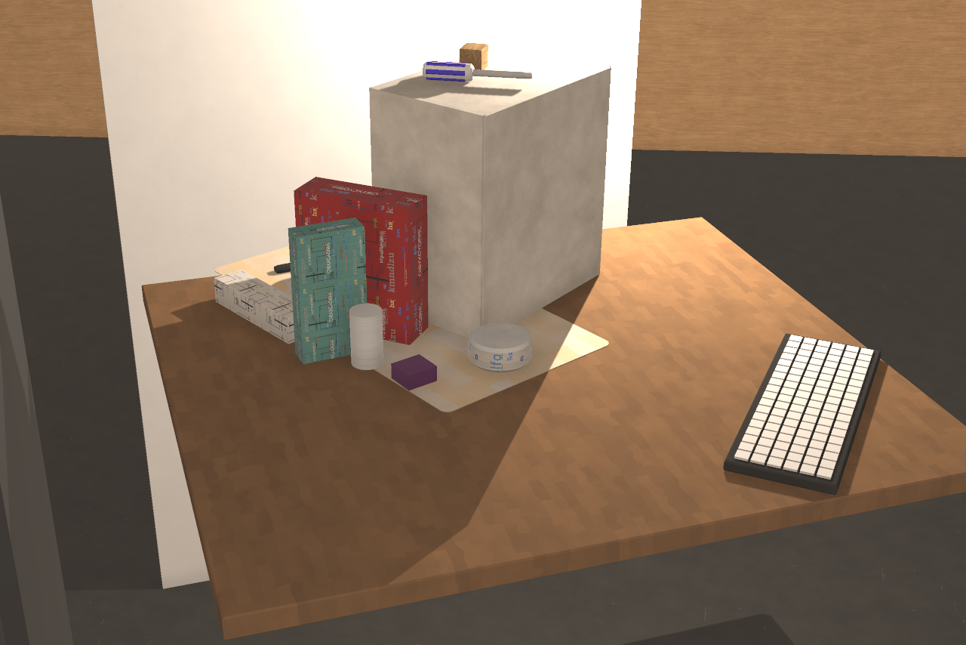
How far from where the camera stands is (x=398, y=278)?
177.5cm

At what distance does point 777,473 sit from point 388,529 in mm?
451

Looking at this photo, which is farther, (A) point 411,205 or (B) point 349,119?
(B) point 349,119

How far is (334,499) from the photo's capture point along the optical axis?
4.860 ft

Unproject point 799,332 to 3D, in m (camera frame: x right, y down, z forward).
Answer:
(0.446, 0.014, 1.863)

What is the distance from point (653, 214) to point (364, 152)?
219.1 cm

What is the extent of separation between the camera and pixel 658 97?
488.4 centimetres

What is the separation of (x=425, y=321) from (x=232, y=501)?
0.466 m

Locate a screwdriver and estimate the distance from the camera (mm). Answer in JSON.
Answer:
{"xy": [464, 72], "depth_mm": 1799}

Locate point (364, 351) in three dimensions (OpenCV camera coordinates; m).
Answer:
(-0.155, 0.038, 1.737)

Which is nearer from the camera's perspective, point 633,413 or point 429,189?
point 633,413

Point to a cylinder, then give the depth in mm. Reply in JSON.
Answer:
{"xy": [366, 336], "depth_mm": 1727}

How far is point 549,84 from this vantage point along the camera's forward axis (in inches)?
71.23

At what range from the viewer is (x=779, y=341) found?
183.8 cm

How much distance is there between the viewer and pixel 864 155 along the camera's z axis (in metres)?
4.940

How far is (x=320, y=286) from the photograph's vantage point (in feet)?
5.650

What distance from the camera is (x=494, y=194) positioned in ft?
5.723

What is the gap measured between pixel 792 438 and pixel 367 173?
1.054m

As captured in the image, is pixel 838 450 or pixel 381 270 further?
pixel 381 270
